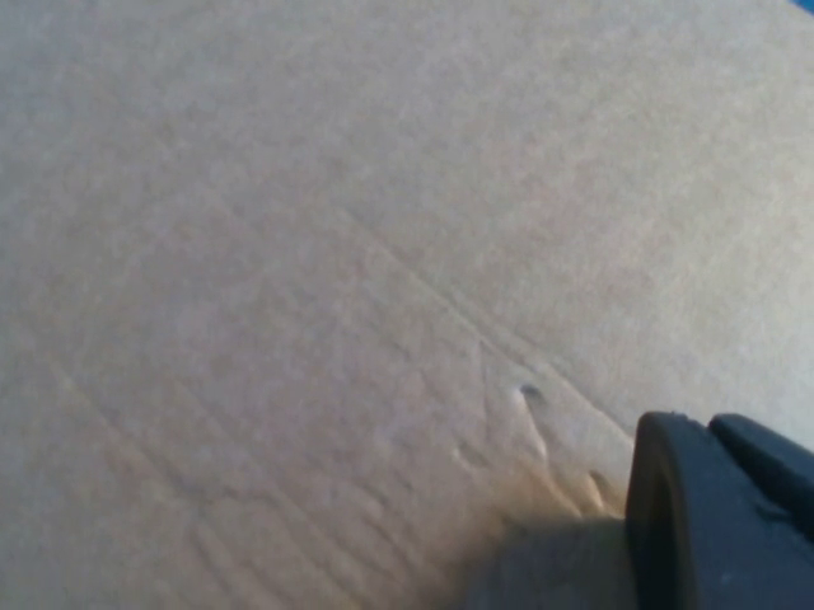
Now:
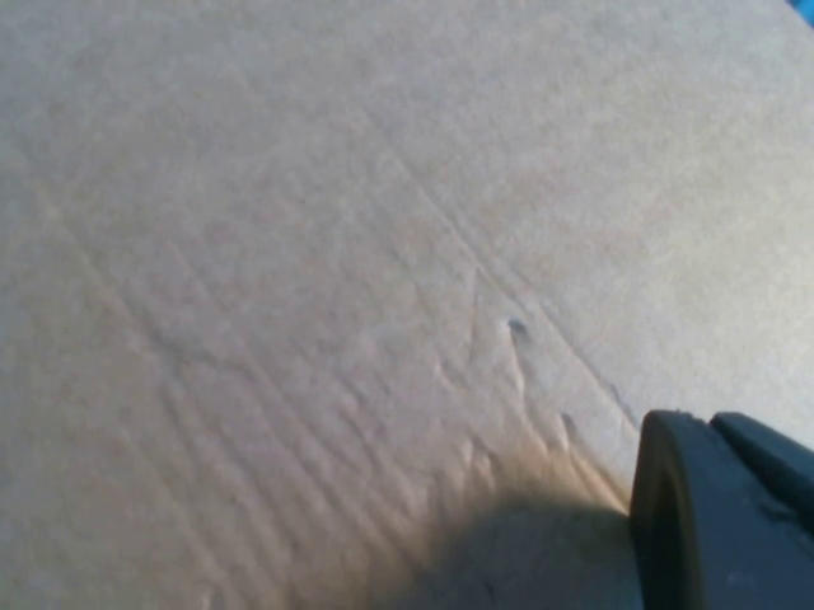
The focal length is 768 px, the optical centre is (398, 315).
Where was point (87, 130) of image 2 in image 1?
[87, 295]
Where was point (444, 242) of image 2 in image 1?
[443, 322]
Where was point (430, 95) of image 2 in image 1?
[408, 178]
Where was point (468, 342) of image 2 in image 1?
[483, 419]
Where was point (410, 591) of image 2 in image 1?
out of view
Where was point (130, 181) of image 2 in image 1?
[133, 335]
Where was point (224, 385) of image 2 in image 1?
[249, 517]
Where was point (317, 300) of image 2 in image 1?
[326, 410]
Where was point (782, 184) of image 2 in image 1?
[786, 179]
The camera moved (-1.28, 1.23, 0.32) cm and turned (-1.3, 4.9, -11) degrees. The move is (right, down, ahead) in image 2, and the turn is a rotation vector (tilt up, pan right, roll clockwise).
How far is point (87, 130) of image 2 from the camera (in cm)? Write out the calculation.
In image 1: (87, 295)
Lens distortion: small
Corrected for the turn = (87, 295) rotated by (1.3, -4.9, 11) degrees = (19, 209)
Parallax in y = 209 - 130 = 79 px
Pixels from centre = 209 - 315 = -106 px
Depth = (focal length * move down - pixels from centre * move ahead) / parallax = (768 * 1.23 - (-106) * 0.32) / 79 = (944.64 - (-33.92)) / 79 = 978.56 / 79 = 12.4 cm
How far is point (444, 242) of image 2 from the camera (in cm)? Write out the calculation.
In image 1: (443, 322)
Lens distortion: small
Corrected for the turn = (443, 322) rotated by (1.3, -4.9, 11) degrees = (377, 307)
Parallax in x = 377 - 444 = -67 px
Pixels from centre = 377 - 398 = -21 px
Depth = (focal length * move right - pixels from centre * move ahead) / parallax = (768 * (-1.28) - (-21) * 0.32) / (-67) = (-983.04 - (-6.72)) / (-67) = -976.32 / (-67) = 14.6 cm
